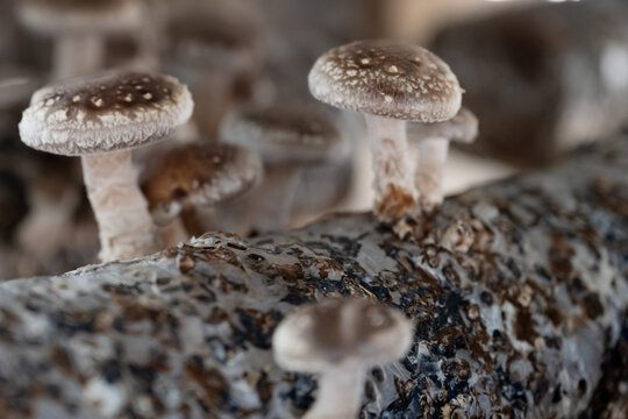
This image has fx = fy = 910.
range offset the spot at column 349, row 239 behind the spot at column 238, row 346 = 0.058 m.
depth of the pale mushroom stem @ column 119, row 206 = 0.311 m.
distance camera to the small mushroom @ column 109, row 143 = 0.272 m.
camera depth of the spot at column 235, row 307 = 0.252 m.
